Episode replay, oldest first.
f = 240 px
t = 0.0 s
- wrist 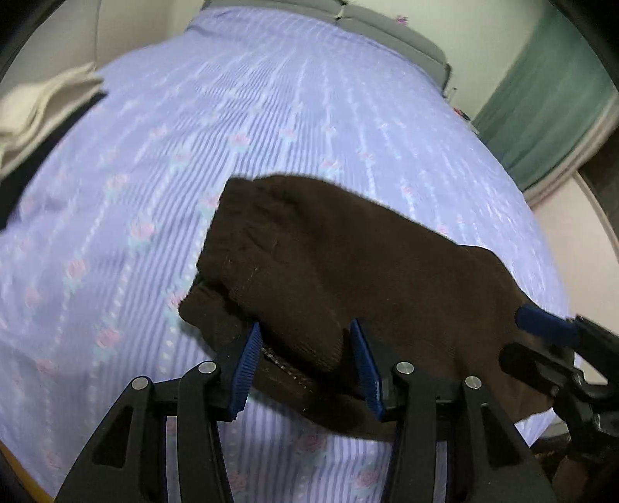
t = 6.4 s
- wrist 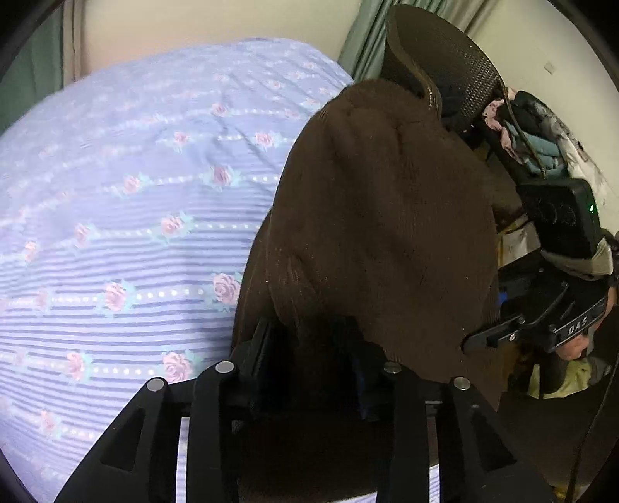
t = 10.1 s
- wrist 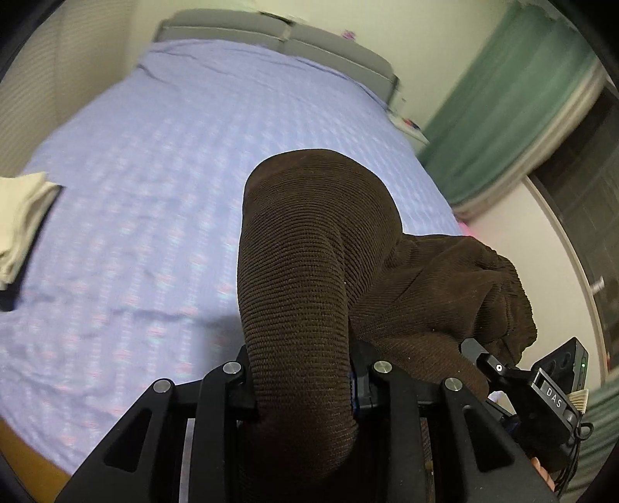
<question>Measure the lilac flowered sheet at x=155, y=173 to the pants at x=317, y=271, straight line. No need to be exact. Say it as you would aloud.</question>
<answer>five hundred eighteen millimetres</answer>
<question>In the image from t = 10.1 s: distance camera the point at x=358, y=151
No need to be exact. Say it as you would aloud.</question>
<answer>eight hundred twenty millimetres</answer>
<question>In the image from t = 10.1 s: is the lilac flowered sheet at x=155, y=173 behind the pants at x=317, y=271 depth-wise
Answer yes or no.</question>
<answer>yes</answer>
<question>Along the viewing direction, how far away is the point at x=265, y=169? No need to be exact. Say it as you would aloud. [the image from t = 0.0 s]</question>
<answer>two hundred seventeen millimetres</answer>
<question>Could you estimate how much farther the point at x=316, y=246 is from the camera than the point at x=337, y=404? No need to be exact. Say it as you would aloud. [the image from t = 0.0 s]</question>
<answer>twenty-nine millimetres</answer>
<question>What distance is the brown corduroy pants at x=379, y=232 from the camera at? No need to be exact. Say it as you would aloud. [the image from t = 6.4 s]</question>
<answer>one hundred thirty-nine millimetres</answer>
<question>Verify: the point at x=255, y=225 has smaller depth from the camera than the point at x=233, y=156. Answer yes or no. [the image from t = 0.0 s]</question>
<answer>yes</answer>
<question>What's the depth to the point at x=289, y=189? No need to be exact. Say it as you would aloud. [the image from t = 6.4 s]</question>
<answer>one hundred thirty-six millimetres</answer>
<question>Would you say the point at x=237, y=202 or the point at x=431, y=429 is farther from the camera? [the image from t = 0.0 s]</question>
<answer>the point at x=237, y=202</answer>
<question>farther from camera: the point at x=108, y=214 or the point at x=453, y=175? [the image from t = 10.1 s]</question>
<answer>the point at x=453, y=175</answer>
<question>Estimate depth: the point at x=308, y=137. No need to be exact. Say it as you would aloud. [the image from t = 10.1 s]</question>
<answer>seven hundred nineteen millimetres</answer>
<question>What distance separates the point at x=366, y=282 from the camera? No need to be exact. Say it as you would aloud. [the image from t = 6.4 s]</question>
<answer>one hundred thirty-three millimetres</answer>
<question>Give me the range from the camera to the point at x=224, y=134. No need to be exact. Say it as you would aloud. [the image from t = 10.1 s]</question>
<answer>five hundred sixty-six millimetres</answer>
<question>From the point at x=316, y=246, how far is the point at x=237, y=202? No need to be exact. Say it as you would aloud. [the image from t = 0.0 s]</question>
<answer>sixty-one millimetres</answer>
